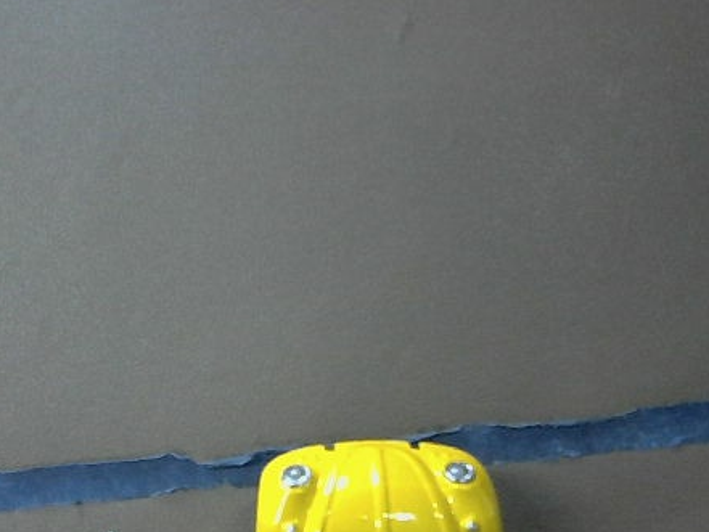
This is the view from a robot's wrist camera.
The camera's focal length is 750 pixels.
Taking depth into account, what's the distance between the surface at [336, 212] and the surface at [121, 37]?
7.4 cm.
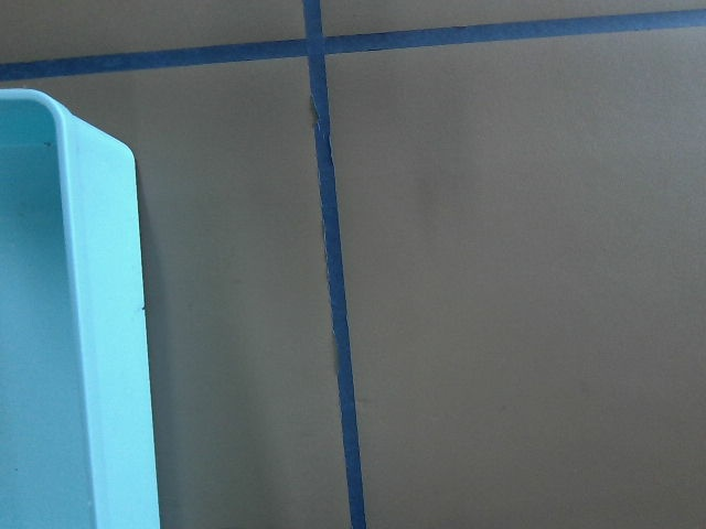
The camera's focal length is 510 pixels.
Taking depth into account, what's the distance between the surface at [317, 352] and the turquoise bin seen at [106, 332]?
12.9 cm.
